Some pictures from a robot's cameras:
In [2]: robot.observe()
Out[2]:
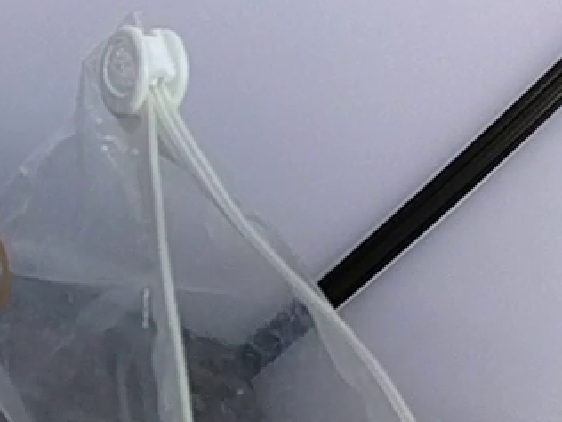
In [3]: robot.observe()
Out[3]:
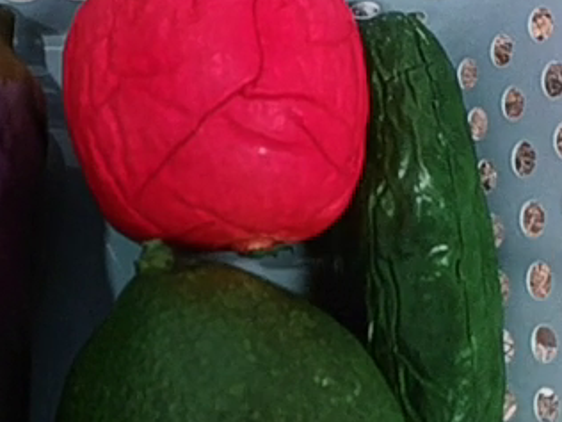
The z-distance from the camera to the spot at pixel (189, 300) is 0.095 m.
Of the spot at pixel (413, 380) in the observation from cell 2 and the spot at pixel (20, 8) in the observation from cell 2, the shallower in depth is the spot at pixel (20, 8) in the observation from cell 2.
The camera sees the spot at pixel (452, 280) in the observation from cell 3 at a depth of 0.125 m.
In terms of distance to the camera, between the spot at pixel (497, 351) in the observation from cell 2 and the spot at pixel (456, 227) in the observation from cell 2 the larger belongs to the spot at pixel (456, 227) in the observation from cell 2.
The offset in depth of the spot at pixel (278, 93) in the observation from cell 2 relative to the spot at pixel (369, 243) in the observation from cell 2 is -0.185 m.
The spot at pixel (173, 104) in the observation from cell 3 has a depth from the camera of 0.100 m.
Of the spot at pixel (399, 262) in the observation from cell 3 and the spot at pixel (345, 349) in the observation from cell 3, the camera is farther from the spot at pixel (399, 262) in the observation from cell 3.
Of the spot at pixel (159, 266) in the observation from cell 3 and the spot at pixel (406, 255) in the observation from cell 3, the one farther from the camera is the spot at pixel (406, 255) in the observation from cell 3.
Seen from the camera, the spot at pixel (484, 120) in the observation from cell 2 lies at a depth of 0.691 m.
